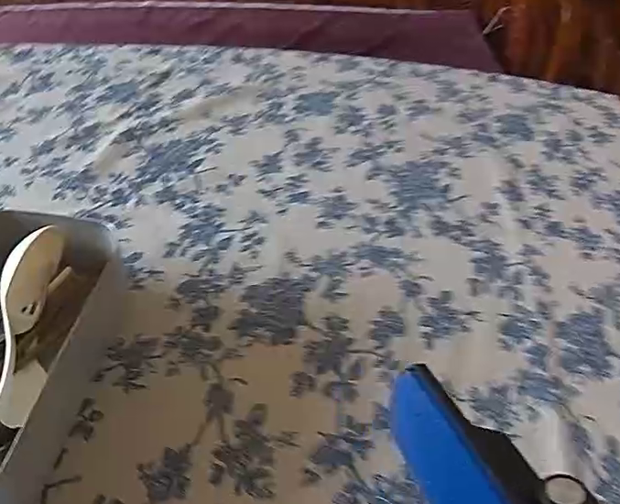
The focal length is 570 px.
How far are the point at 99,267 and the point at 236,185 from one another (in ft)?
0.52

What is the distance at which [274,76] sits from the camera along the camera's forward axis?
0.66 metres

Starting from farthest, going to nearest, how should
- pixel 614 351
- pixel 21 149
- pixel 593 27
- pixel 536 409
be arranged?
pixel 593 27 → pixel 21 149 → pixel 614 351 → pixel 536 409

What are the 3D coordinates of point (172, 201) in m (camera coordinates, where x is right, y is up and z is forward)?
(-0.115, 0.043, 0.463)

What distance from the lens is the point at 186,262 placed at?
0.41 metres

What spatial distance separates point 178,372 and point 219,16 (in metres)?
1.02

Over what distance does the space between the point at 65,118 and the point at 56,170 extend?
108 millimetres

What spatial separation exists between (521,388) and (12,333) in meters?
0.33

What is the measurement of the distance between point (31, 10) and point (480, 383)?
1414 mm

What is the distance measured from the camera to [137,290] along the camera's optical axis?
1.264 feet

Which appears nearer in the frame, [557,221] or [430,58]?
[557,221]

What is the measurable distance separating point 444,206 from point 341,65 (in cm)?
30.0

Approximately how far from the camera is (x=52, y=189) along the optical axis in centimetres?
46.4

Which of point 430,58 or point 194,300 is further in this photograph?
point 430,58

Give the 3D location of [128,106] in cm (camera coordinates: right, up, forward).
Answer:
(-19.9, 16.3, 59.1)

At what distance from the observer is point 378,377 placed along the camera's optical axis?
1.138 feet

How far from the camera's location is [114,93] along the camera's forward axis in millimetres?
617

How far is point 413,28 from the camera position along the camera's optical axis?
3.697ft

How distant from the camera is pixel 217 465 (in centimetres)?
29.1

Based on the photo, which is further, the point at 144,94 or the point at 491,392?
the point at 144,94

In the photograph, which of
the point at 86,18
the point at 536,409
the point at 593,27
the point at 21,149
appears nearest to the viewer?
the point at 536,409

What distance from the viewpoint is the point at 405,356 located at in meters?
0.36

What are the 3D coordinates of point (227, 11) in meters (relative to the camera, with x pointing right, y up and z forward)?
(-0.168, 0.541, 1.184)
